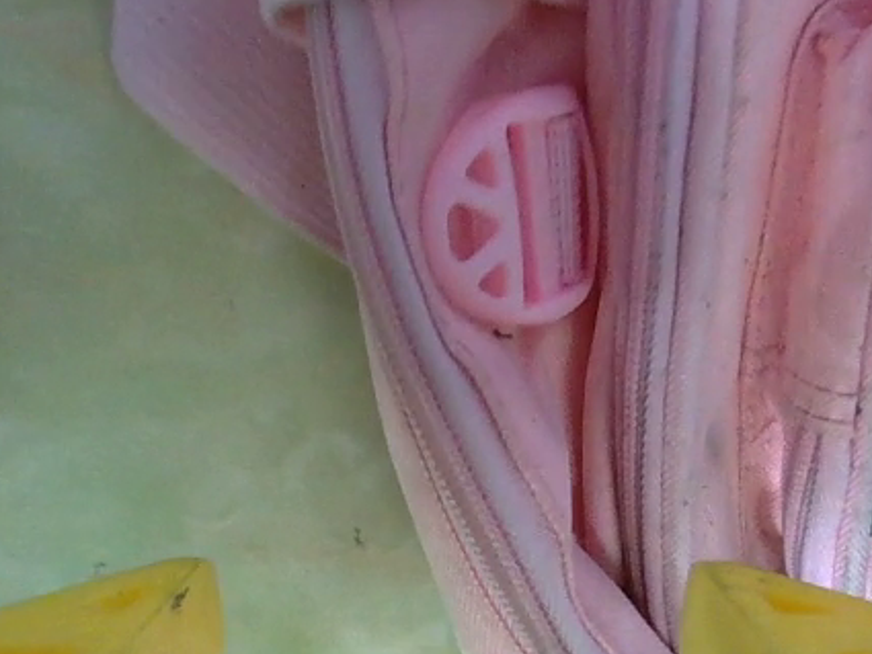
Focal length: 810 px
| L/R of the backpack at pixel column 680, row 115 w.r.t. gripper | Right |
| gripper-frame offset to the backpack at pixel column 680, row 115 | 3.0 cm right; 4.2 cm up; 3.6 cm forward |
